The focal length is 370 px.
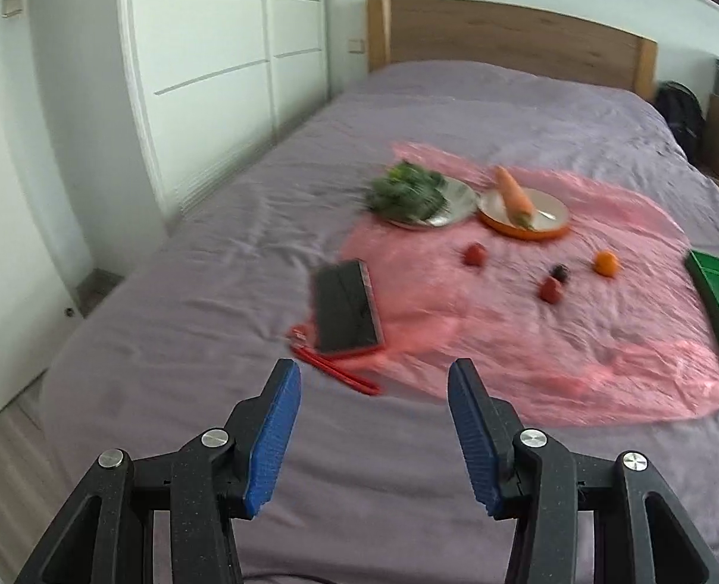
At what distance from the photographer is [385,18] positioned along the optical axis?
149.1cm

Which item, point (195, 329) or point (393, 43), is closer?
point (195, 329)

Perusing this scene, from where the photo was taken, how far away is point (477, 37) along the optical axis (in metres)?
1.42

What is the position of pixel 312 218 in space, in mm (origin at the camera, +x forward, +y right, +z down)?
(601, -80, -122)

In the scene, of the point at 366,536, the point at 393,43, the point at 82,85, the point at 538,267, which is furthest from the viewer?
the point at 393,43

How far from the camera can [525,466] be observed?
2.69 inches

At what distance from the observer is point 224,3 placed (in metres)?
0.88

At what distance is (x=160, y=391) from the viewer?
35.3 centimetres

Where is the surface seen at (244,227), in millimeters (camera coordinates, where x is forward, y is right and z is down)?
(594, -196, -108)

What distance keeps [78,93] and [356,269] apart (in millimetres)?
1014

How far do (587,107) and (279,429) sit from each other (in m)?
1.61

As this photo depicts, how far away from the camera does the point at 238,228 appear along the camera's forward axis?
59.2 centimetres

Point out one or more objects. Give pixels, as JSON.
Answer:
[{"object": "tray", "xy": [709, 271]}]

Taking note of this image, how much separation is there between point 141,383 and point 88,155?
0.96 meters

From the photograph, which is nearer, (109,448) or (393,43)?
(109,448)

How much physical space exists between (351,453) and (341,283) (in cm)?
23.3

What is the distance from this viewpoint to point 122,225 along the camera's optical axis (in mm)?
1019

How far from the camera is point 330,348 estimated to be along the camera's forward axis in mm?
403
